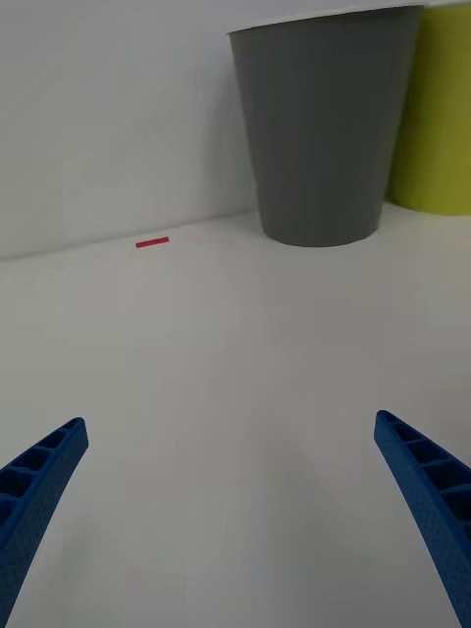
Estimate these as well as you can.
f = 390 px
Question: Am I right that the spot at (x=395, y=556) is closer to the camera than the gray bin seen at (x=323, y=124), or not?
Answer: Yes

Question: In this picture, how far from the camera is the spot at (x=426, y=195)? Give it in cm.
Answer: 51.0

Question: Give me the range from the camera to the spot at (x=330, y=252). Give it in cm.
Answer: 45.1

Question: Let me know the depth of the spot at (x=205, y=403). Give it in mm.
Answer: 270

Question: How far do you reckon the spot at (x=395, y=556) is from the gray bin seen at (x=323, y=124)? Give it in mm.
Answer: 368

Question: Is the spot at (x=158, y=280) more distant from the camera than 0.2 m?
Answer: Yes

